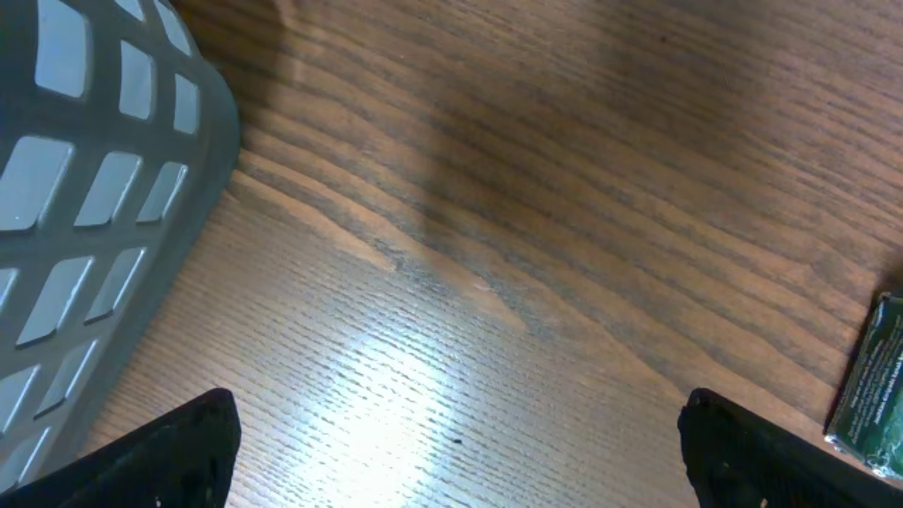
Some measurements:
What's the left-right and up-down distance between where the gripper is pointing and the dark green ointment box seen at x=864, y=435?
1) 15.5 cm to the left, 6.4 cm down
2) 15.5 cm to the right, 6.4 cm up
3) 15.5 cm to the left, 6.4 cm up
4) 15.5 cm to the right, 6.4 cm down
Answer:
4
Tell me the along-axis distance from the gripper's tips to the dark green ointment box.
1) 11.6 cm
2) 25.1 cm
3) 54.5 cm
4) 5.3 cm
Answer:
4
